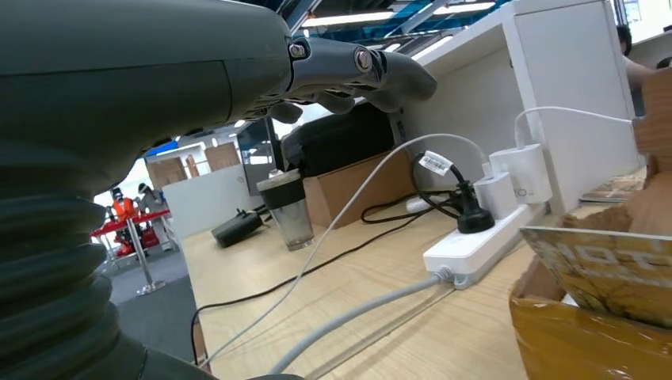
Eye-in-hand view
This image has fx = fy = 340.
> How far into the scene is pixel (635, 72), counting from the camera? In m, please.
1.670 m
